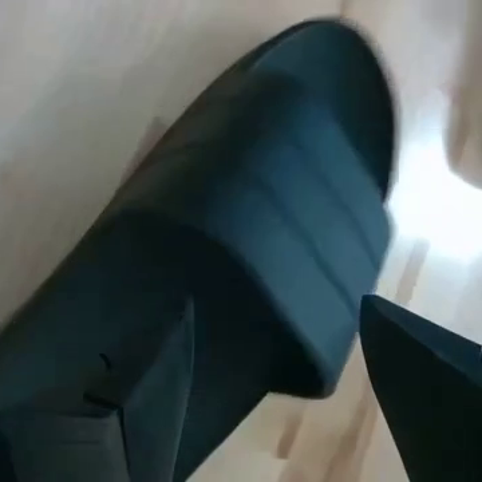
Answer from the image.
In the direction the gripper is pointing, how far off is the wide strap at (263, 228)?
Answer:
0.030 m ahead.
